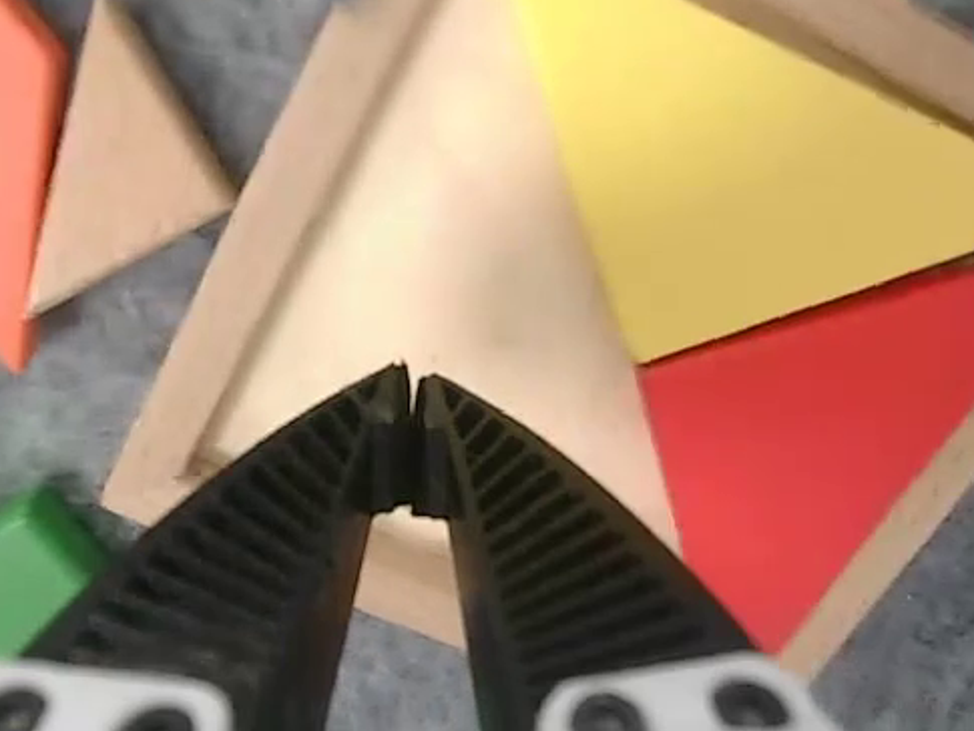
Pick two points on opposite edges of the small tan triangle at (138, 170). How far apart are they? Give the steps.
Real size ≈ 2.6 cm
Edges: (56, 151), (236, 193)
Apparent size = √((236 − 56)² + (193 − 151)²) = 185 px
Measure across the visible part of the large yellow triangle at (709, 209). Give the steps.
Real size ≈ 5.1 cm
Edges: (638, 358), (787, 49)
Apparent size = √((787 − 638)² + (358 − 49)²) = 343 px
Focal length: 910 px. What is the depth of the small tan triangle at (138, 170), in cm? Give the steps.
Depth = focal length × real size / apparent size = 910 × 2.6 / 185 = 12.8 cm
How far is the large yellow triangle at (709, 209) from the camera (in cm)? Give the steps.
Depth = focal length × real size / apparent size = 910 × 5.1 / 343 = 13.5 cm
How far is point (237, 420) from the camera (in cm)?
15.2
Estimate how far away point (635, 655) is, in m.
0.081
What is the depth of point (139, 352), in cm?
14.8
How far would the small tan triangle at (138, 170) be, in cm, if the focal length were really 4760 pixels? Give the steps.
Depth = focal length × real size / apparent size = 4760 × 2.6 / 185 = 66.9 cm
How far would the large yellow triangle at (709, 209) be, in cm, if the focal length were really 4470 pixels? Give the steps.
Depth = focal length × real size / apparent size = 4470 × 5.1 / 343 = 66.5 cm
